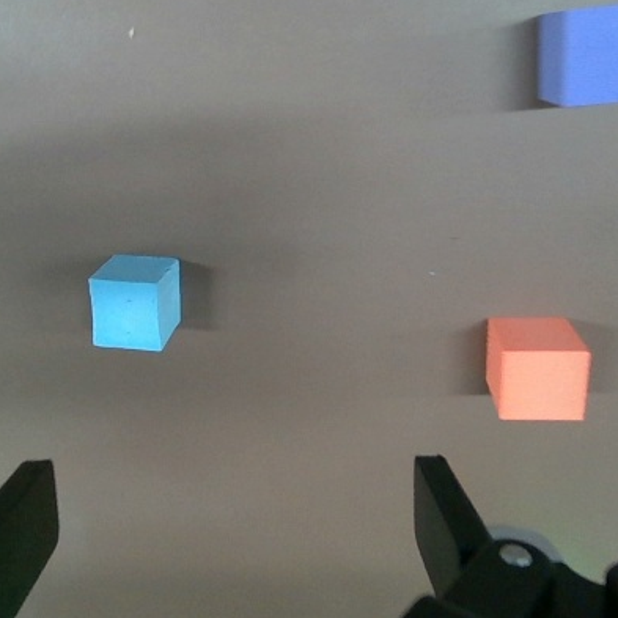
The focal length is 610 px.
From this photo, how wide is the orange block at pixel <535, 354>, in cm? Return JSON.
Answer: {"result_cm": 7.4}
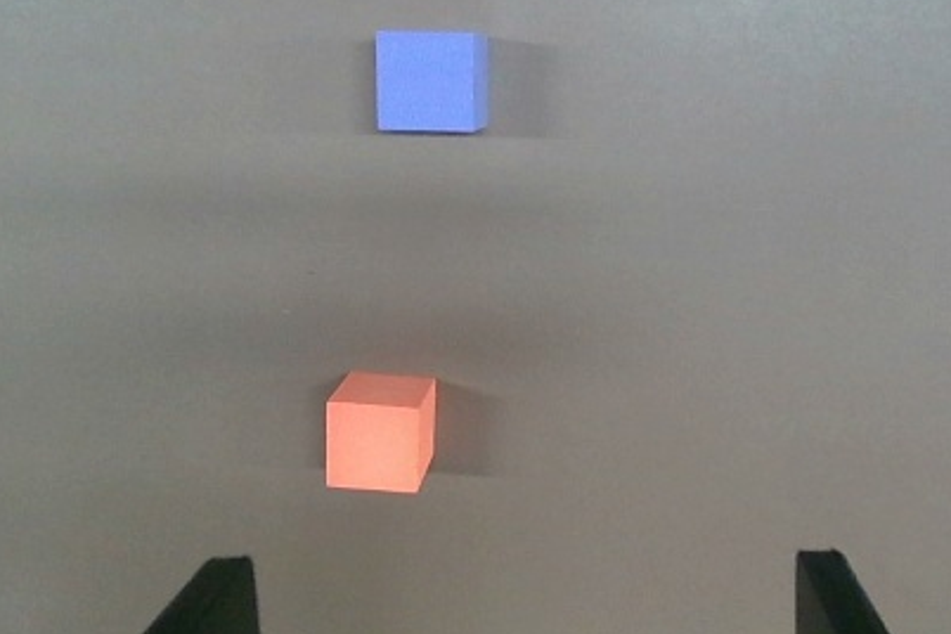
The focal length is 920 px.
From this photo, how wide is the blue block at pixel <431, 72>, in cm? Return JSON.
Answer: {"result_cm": 6.6}
